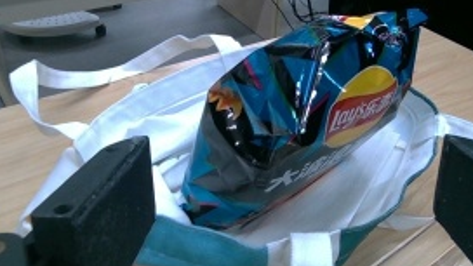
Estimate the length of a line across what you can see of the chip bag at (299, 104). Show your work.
Real size ≈ 20.9 cm
Edges: (183, 188), (424, 16)
Size in pixels = sqrt((424 - 183)^2 + (188 - 16)^2) = 296 px
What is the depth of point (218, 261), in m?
0.211
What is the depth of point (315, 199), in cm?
28.8
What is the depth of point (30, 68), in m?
0.359
